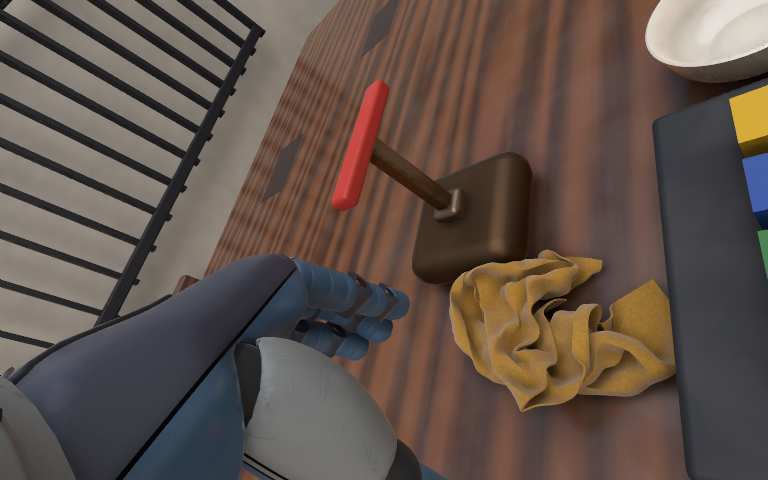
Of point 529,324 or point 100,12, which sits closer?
point 529,324

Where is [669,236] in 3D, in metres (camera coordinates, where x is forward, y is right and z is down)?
(0.231, 0.165, -0.002)

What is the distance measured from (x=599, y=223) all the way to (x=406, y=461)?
28.0 centimetres

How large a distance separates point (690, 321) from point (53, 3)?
270.5cm

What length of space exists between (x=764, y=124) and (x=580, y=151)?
0.159m

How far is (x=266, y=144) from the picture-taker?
1.300 m

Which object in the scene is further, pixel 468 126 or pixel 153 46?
pixel 153 46

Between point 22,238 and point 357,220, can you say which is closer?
point 357,220

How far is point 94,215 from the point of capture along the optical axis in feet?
6.599

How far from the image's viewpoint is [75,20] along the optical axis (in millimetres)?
1961

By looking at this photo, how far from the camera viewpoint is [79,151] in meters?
2.024

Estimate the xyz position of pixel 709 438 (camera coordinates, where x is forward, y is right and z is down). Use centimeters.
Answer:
(18.1, 14.7, 9.0)

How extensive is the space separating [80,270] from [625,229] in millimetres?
2324

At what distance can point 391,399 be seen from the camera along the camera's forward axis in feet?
1.279

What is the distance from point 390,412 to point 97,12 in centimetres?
280.3

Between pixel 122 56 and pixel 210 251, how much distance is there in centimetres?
112.4

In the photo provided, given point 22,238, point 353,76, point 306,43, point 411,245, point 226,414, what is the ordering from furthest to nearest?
point 22,238, point 306,43, point 353,76, point 411,245, point 226,414

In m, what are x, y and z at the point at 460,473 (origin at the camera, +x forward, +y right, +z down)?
(0.303, 0.058, 0.177)

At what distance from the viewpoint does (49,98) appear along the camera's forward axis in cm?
198.6

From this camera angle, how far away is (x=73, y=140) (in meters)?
2.017

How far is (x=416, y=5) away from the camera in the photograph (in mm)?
821

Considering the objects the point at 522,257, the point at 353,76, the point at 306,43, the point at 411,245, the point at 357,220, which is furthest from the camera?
the point at 306,43

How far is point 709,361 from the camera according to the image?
0.632ft
